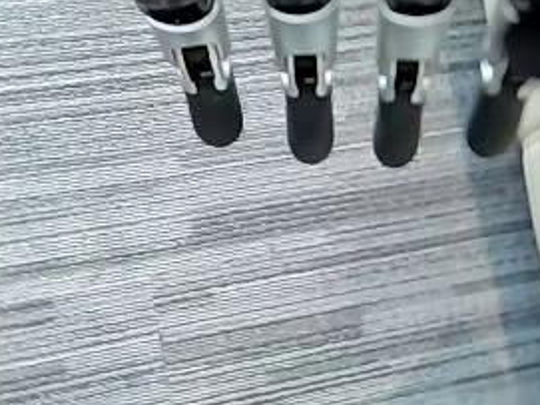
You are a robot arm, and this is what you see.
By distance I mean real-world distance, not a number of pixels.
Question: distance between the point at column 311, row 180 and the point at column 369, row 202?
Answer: 0.062 meters.

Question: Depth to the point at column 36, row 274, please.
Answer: 0.615 meters.

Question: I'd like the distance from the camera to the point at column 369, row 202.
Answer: 0.633 meters.

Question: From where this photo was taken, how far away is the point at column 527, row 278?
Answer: 0.616 meters.

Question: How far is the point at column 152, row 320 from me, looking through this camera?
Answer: 0.608 meters.

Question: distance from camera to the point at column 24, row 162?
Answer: 0.637 meters.

